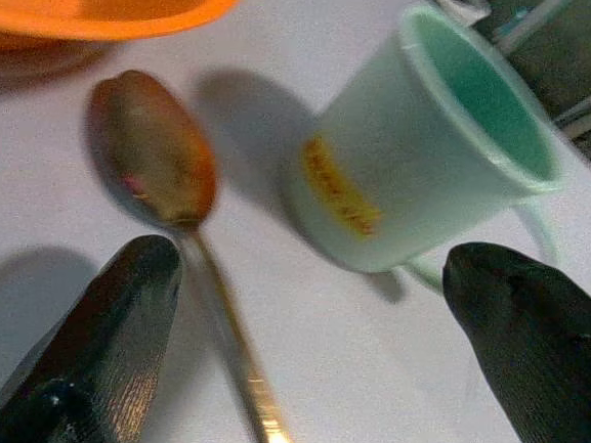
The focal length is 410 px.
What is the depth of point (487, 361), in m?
0.09
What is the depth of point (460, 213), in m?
0.13
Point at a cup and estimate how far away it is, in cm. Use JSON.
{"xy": [415, 152], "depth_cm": 12.1}
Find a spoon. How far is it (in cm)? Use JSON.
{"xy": [173, 210], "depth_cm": 12.8}
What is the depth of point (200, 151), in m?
0.14
